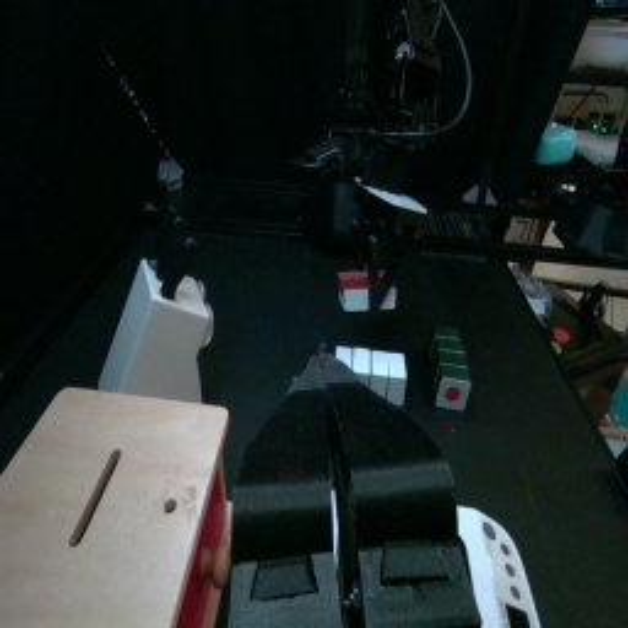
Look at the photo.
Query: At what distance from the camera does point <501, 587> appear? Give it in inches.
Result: about 12.7 in
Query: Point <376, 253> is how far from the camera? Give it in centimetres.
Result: about 47.1 cm
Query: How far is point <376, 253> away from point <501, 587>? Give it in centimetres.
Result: about 28.6 cm
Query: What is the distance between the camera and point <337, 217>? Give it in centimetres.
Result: about 74.0 cm
